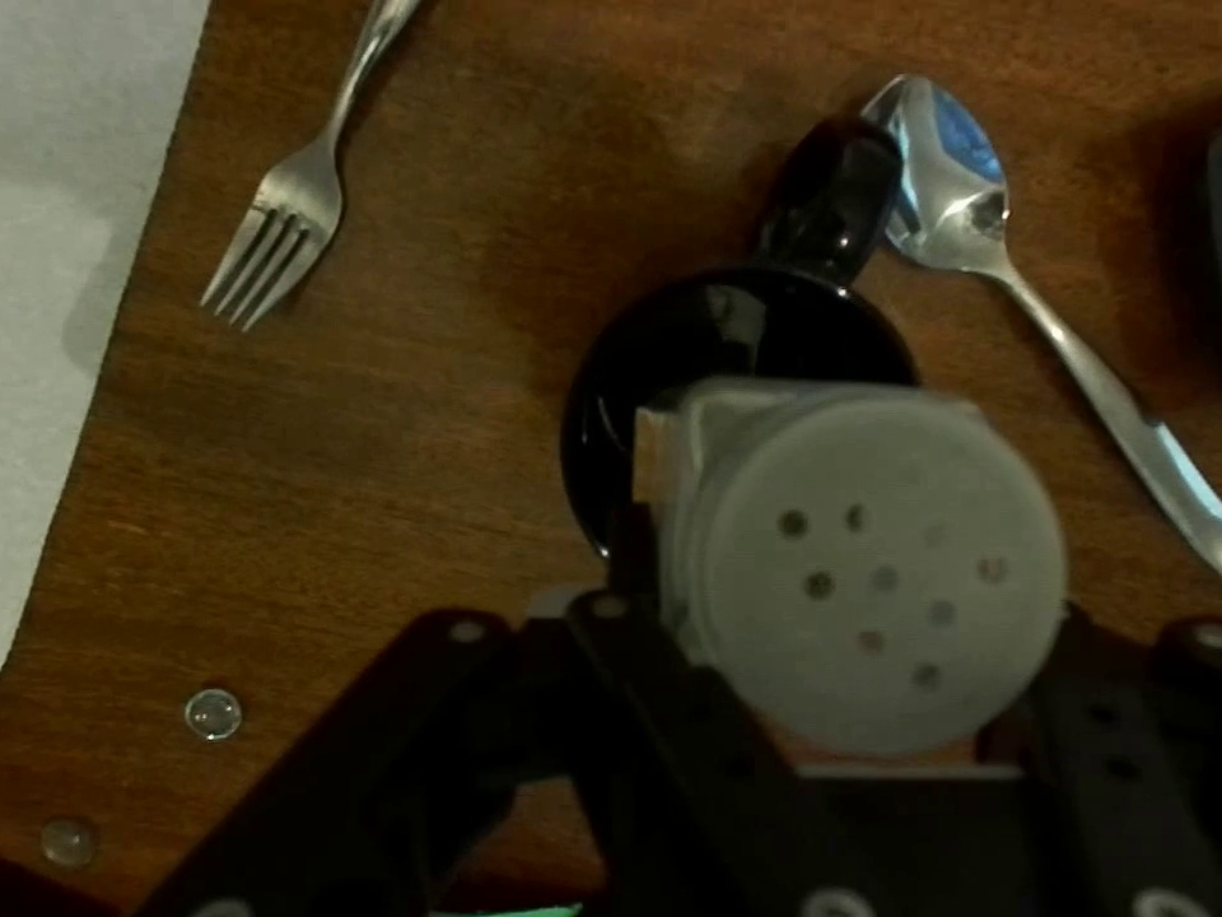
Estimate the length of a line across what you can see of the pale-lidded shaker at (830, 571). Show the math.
Physical span ≈ 5.2 cm
Endpoints: (658, 571), (1067, 571)
Apparent span = 1067 − 658 = 409 px
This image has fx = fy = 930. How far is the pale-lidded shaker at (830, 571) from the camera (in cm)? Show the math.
Depth = focal length × physical span ÷ apparent span = 930 × 5.2 ÷ 409 = 11.8 cm
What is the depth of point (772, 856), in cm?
7.4
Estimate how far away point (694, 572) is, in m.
0.123
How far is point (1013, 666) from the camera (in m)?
0.115
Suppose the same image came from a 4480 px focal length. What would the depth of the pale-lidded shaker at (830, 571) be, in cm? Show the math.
Depth = focal length × physical span ÷ apparent span = 4480 × 5.2 ÷ 409 = 57.0 cm
